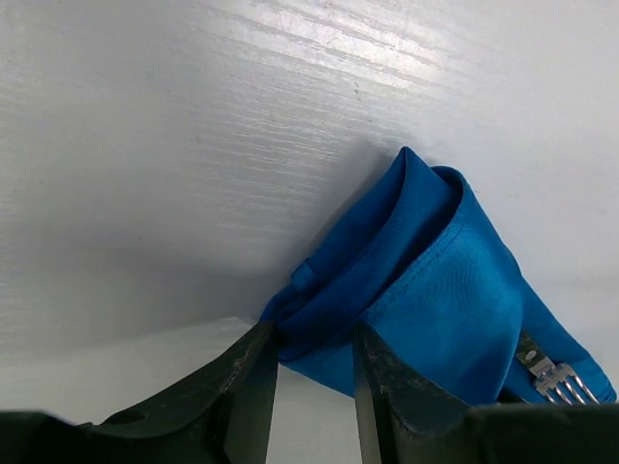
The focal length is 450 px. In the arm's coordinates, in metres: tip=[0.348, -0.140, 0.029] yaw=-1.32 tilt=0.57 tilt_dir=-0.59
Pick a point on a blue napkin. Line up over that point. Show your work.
Blue napkin: at (414, 262)
Where the gripper would land: (314, 329)
Gap right in the picture ~ 0.034 m
Gap up in the picture ~ 0.020 m
Picture right, in the arm's axes = (cos(yaw), sin(yaw)) = (cos(-1.32), sin(-1.32)) = (0.248, -0.969)
Picture up, in the arm's axes = (-sin(yaw), cos(yaw)) = (0.969, 0.248)
Move = gap right * picture right + gap up * picture up = 0.034 * (0.248, -0.969) + 0.020 * (0.969, 0.248) = (0.028, -0.028) m
Goal = tip + move = (0.348, -0.140) + (0.028, -0.028) = (0.376, -0.168) m
Length of the move = sqrt(0.028**2 + (-0.028)**2) = 0.040 m
Lined up before the move (within 0.02 m)? 0.040 >= 0.02, so no
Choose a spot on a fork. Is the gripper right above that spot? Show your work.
Fork: at (551, 377)
Where the gripper would land: (314, 329)
Gap right in the picture ~ 0.148 m
Gap up in the picture ~ -0.086 m
Picture right, in the arm's axes = (cos(yaw), sin(yaw)) = (cos(-1.32), sin(-1.32)) = (0.248, -0.969)
Picture up, in the arm's axes = (-sin(yaw), cos(yaw)) = (0.969, 0.248)
Move = gap right * picture right + gap up * picture up = 0.148 * (0.248, -0.969) + (-0.086) * (0.969, 0.248) = (-0.047, -0.165) m
Goal = tip + move = (0.348, -0.140) + (-0.047, -0.165) = (0.301, -0.305) m
Length of the move = sqrt((-0.047)**2 + (-0.165)**2) = 0.172 m
Lined up (within 0.02 m)? 0.172 >= 0.02, so no
